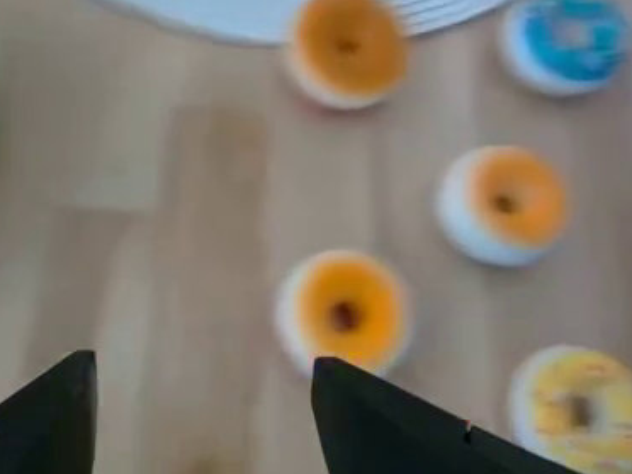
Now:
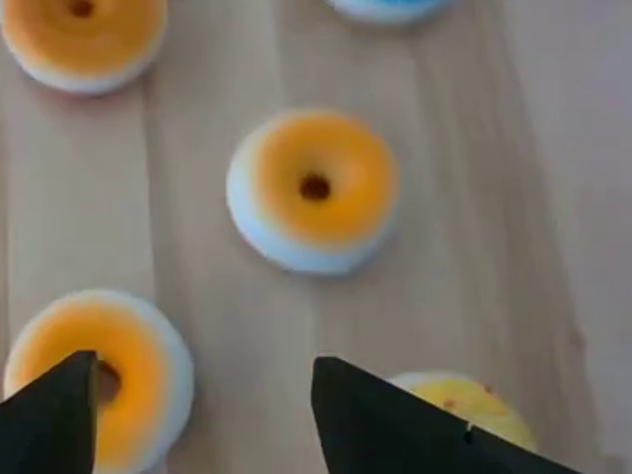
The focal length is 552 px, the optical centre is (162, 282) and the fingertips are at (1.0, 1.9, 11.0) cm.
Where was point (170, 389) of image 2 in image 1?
[405, 327]
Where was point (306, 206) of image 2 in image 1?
[500, 214]
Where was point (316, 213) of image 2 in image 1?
[507, 220]
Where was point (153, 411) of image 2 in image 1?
[393, 340]
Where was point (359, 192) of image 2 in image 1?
[540, 210]
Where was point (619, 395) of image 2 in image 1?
out of view
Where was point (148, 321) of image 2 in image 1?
[390, 277]
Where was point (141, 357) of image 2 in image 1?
[385, 301]
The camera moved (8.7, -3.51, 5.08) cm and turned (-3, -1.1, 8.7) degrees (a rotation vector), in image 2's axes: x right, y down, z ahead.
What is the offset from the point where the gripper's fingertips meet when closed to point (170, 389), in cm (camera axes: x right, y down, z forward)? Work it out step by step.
Same point in image 1: (405, 327)
Lens distortion: small
Without the rotation = (405, 327) rotated by (3, 1.1, -8.7) degrees = (419, 260)
Shift in x = 419 - 170 = 249 px
Pixels from centre = 419 - 162 = 257 px
Depth = (focal length · move right - pixels from centre · move ahead) / shift = (552 · 8.7 - 257 · 5.08) / 249 = (4802.4 - 1305.56) / 249 = 3496.84 / 249 = 14.0 cm
Right of the camera = (x - centre x) · depth / focal length = (170 - 162) · 14.0 / 552 = 0.2 cm
Down from the camera = (y - centre y) · depth / focal length = (389 - 282) · 14.0 / 552 = 2.7 cm
Offset = (right, down, depth) - fingertips = (0.2, 2.7, 14.0) - (1.0, 1.9, 11.0) = (-0.8, 0.8, 3.0) cm
Is that point where the fingertips would close? no
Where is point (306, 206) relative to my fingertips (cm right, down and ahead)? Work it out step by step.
Same point in image 1: (500, 214)
Lens distortion: small
Without the rotation = (500, 214) rotated by (3, 1.1, -8.7) degrees = (502, 131)
Shift in x = 502 - 306 = 196 px
Pixels from centre = 502 - 162 = 340 px
Depth = (focal length · move right - pixels from centre · move ahead) / shift = (552 · 8.7 - 340 · 5.08) / 196 = (4802.4 - 1727.2) / 196 = 3075.2 / 196 = 15.7 cm
Right of the camera = (x - centre x) · depth / focal length = (306 - 162) · 15.7 / 552 = 4.1 cm
Down from the camera = (y - centre y) · depth / focal length = (206 - 282) · 15.7 / 552 = -2.2 cm
Offset = (right, down, depth) - fingertips = (4.1, -2.2, 15.7) - (1.0, 1.9, 11.0) = (3.1, -4.1, 4.7) cm
Is that point where the fingertips would close? no
